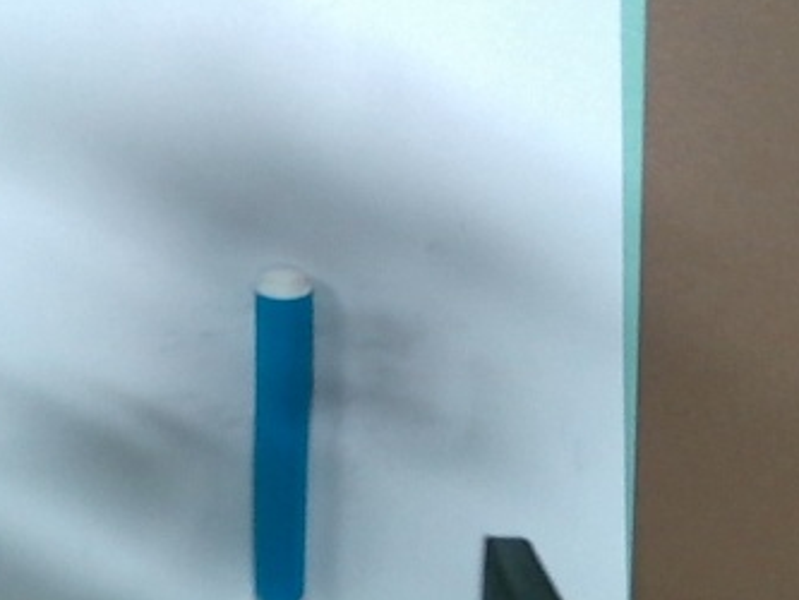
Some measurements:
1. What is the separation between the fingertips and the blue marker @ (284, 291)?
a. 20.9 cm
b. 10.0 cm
b
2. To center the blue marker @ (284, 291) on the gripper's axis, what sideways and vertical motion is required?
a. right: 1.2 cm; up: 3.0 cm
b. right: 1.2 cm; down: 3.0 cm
a
